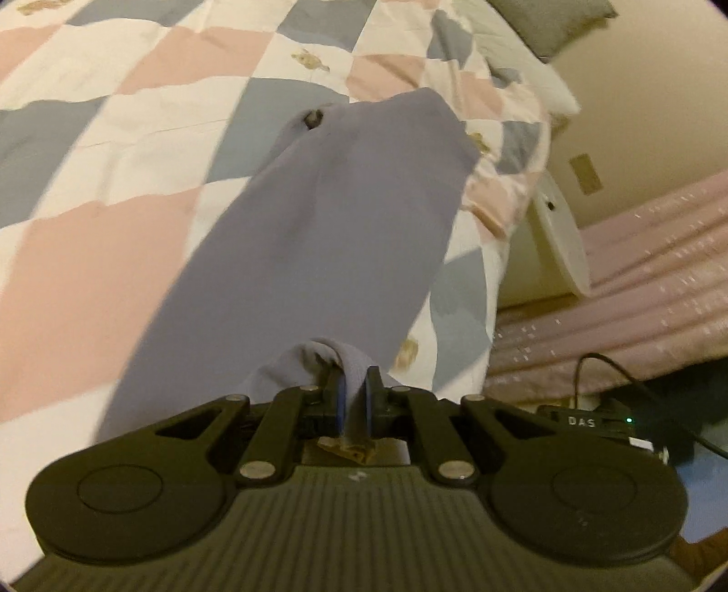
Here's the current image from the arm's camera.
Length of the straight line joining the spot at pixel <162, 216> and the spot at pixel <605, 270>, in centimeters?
About 97 cm

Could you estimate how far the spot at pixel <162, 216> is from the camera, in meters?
About 0.17 m

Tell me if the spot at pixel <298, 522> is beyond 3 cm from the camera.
Yes

